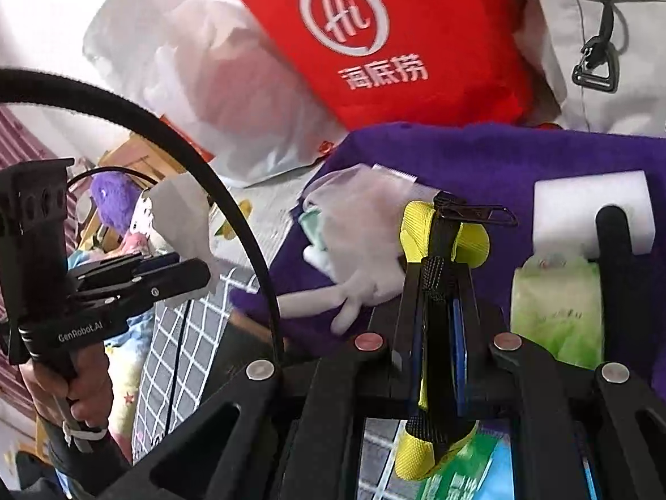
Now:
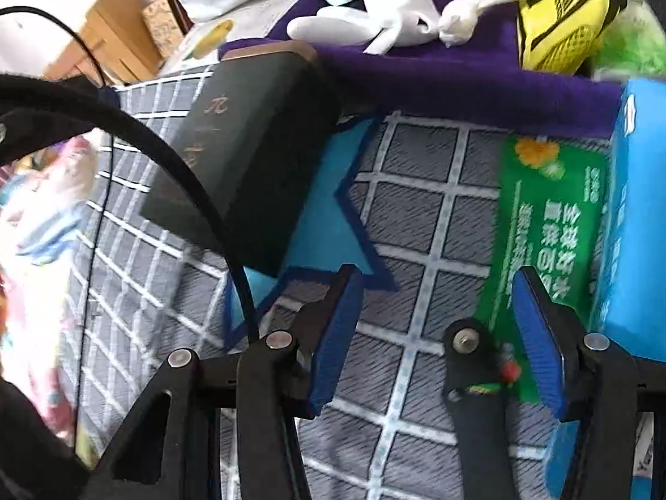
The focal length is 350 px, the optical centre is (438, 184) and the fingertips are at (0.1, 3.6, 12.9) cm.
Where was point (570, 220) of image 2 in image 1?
[470, 488]
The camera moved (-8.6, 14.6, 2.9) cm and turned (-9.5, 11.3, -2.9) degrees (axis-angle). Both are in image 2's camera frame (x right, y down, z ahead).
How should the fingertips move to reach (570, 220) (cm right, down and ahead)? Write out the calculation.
Match in image 1: (470, 488)
Lens distortion: large, but it has little effect on this depth
With the camera's turn undone = (470, 488) rotated by (9.5, -11.3, 2.9) degrees = (389, 399)
Parallax in x = 389 - 570 = -181 px
Pixels from centre = 389 - 438 = -49 px
Depth = (focal length * move right - pixels from centre * move ahead) / parallax = (350 * (-8.6) - (-49) * 2.9) / (-181) = (-3010 - (-142.1)) / (-181) = -2867.9 / (-181) = 15.8 cm
Right of the camera ≈ 6.4 cm
Down from the camera ≈ 1.7 cm
Offset = (right, down, depth) - fingertips = (6.4, 1.7, 15.8) - (0.1, 3.6, 12.9) = (6.3, -1.9, 2.9) cm
If I closed now, would that point be between the fingertips? no
